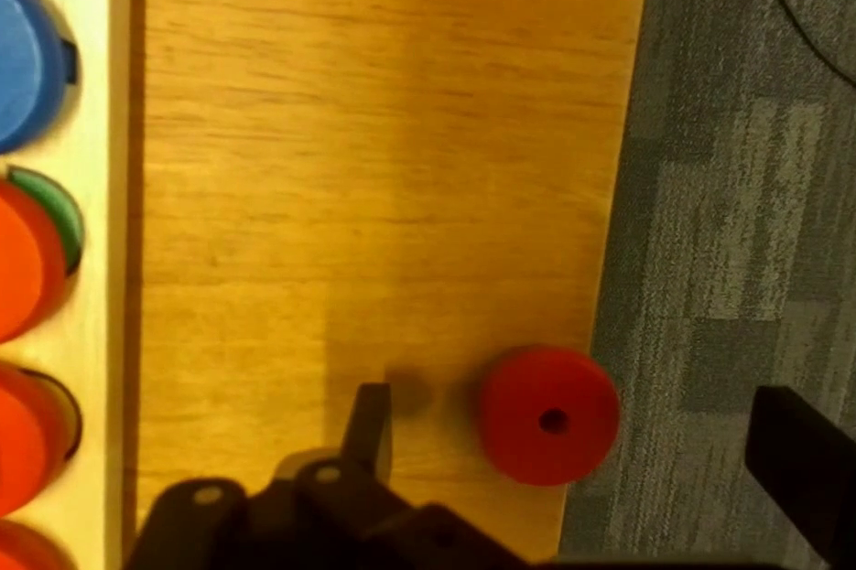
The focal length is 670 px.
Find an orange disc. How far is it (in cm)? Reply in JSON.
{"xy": [535, 397], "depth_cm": 16.6}
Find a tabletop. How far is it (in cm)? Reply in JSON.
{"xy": [371, 215], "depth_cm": 16.1}
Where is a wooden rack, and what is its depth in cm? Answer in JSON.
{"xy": [82, 339], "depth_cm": 15.2}
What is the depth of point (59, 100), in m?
0.134
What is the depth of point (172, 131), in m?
0.152
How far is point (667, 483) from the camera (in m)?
1.196
